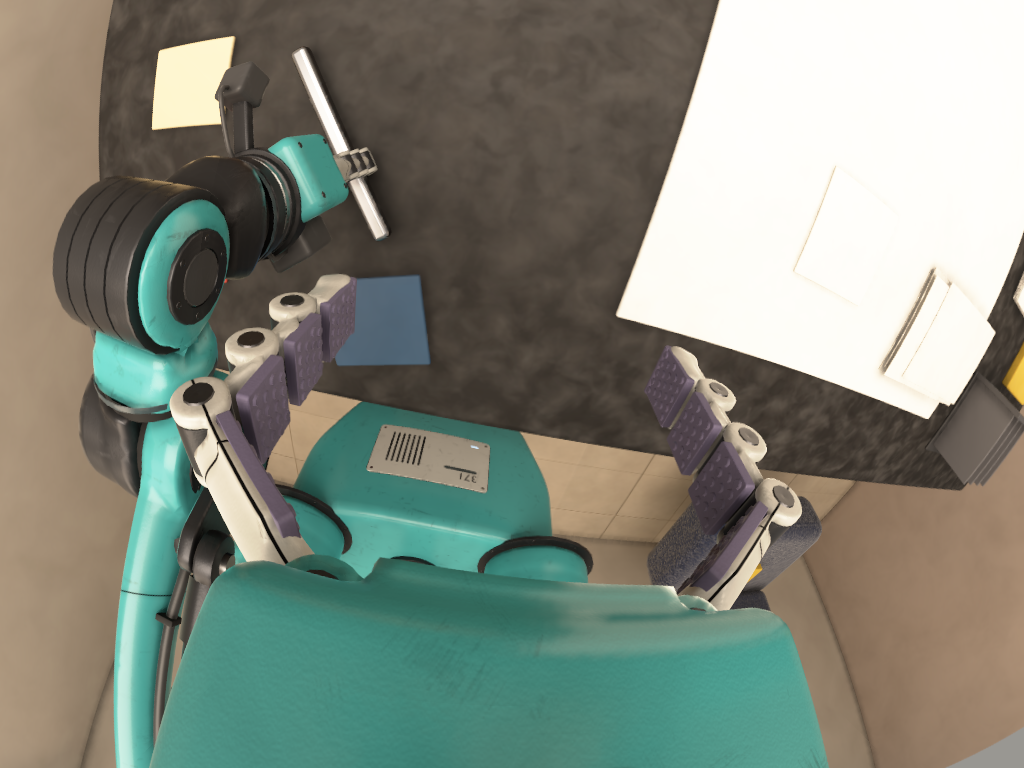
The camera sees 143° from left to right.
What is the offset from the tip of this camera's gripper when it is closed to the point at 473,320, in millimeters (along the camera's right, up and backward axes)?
(-41, 51, -292)

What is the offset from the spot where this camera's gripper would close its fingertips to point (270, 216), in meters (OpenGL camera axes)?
(-0.126, 0.070, -0.028)

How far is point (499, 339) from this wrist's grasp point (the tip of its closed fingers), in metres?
0.307

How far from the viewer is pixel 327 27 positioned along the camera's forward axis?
0.832 ft

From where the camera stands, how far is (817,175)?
0.318 metres

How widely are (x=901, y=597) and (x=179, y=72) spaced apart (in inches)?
116.05

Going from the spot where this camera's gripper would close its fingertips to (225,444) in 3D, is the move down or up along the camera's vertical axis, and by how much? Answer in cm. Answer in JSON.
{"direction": "down", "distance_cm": 3.0}

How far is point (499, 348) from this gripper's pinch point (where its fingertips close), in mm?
313

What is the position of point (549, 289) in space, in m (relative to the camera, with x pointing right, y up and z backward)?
(0.039, 0.099, -0.419)

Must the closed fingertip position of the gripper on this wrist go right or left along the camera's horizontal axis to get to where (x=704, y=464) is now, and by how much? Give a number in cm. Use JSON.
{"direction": "right", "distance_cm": 6.1}

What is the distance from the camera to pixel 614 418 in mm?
519

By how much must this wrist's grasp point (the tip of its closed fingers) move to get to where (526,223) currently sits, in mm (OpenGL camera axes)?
(15, 138, -230)

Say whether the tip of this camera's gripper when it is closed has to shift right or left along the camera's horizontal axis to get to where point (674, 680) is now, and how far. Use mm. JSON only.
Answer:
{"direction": "right", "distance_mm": 19}

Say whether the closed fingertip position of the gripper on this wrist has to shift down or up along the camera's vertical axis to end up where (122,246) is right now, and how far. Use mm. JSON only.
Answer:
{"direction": "up", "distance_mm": 27}

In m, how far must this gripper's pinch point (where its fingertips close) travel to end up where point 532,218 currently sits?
0.269

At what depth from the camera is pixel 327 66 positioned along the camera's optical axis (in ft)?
0.912

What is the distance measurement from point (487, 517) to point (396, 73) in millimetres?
534

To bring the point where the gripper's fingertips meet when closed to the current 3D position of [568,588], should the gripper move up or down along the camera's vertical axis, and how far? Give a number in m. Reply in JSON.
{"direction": "down", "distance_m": 0.046}

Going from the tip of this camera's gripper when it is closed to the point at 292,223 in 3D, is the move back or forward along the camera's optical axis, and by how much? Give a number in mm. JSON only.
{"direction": "forward", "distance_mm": 48}

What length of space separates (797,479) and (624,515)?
0.964 meters
